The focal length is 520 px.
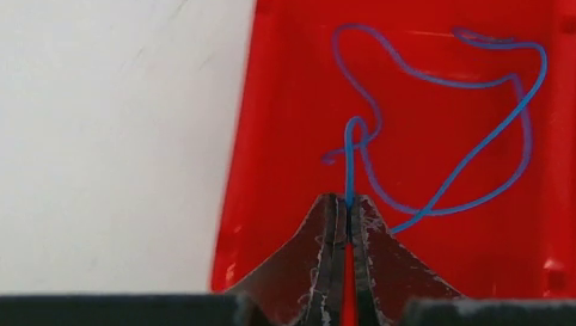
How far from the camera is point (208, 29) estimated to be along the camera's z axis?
0.967ft

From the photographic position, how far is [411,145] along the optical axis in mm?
254

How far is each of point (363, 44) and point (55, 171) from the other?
182 mm

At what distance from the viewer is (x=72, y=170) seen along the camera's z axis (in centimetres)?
30.0

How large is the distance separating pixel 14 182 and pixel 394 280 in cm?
28.0

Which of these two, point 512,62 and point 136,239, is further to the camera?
point 136,239

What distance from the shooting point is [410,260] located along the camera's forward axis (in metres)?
0.092

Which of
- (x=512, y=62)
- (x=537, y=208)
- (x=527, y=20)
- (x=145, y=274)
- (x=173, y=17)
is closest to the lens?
(x=537, y=208)

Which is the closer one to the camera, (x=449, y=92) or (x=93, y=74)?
(x=449, y=92)

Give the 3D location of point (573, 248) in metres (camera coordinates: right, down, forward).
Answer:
(0.092, 0.028, 0.159)

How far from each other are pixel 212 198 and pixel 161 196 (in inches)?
1.09

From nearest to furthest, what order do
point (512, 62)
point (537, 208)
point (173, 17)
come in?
1. point (537, 208)
2. point (512, 62)
3. point (173, 17)

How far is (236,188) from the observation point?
0.632ft

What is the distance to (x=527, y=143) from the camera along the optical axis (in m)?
0.235

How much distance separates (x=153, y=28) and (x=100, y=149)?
0.074 meters

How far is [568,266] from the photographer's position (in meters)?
0.158

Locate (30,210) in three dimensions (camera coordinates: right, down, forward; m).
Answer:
(-0.139, 0.026, 0.303)

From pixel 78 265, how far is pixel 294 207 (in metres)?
0.127

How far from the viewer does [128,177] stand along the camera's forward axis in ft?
0.957

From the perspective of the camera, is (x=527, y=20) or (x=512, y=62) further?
(x=512, y=62)

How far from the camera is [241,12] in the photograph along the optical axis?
292 millimetres

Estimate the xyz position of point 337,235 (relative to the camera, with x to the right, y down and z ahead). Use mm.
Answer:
(10, 15, 106)

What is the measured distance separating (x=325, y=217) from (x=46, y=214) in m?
0.229
